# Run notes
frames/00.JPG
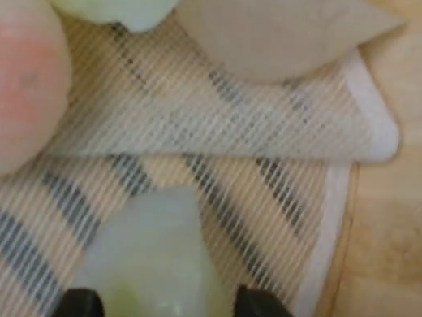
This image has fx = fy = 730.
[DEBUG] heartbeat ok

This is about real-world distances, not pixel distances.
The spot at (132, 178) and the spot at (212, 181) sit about 2 cm from each other.
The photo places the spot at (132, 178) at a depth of 15 cm.
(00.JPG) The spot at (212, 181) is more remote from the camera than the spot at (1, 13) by 3 cm.
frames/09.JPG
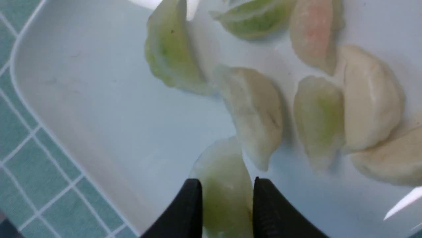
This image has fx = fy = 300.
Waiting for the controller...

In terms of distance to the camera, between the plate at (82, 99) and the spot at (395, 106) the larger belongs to the plate at (82, 99).
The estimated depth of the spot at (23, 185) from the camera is 24 cm.
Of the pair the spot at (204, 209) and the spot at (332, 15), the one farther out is the spot at (332, 15).
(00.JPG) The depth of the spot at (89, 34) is 14 cm.
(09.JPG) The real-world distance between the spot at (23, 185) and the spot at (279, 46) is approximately 22 cm.
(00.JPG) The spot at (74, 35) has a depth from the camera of 14 cm.
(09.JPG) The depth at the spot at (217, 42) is 18 cm.
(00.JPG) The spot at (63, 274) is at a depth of 14 cm.
